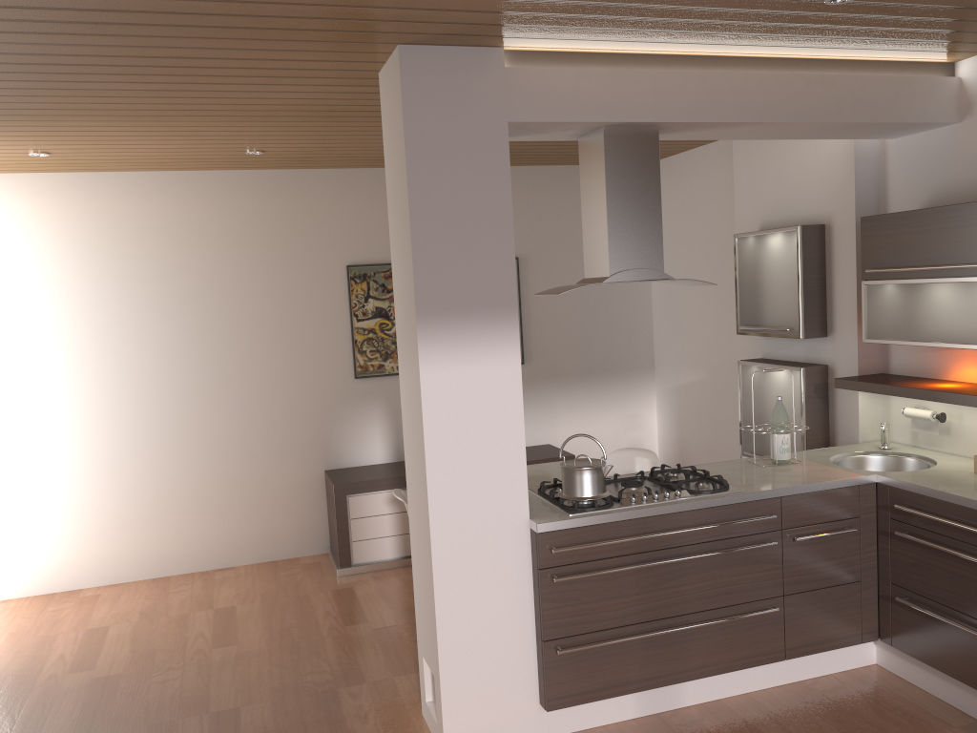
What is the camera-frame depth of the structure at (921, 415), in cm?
406.3
